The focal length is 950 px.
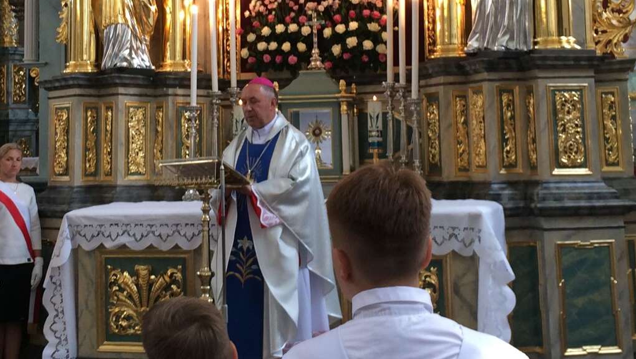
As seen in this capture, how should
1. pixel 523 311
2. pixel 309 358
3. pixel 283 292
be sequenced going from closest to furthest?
pixel 309 358 < pixel 283 292 < pixel 523 311

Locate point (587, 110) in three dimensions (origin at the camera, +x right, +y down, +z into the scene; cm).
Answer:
(184, -48, 665)

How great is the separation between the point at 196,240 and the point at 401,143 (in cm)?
185

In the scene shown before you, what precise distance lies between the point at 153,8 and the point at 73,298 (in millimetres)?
2351

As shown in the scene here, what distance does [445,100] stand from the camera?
709 centimetres

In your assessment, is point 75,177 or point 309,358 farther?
point 75,177

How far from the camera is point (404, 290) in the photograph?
188 cm

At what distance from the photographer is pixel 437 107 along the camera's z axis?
7.20m

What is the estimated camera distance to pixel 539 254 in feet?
21.1

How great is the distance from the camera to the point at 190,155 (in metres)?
7.47

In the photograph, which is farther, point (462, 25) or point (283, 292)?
point (462, 25)

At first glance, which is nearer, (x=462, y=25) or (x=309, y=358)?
(x=309, y=358)

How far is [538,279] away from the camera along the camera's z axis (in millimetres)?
6443

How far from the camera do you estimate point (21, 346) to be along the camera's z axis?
7.42 metres

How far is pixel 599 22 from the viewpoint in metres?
7.04

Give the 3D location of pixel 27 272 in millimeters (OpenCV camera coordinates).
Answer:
(-2100, 671, 6800)

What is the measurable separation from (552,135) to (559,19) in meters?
0.84

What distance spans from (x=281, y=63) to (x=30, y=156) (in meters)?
11.7

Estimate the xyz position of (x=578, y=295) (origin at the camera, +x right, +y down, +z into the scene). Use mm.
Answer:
(1697, 760, 6391)

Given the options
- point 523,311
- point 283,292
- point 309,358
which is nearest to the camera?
point 309,358

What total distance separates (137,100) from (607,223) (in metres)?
3.53

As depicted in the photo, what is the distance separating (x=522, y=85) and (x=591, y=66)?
483 mm

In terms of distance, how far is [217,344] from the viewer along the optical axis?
232 centimetres
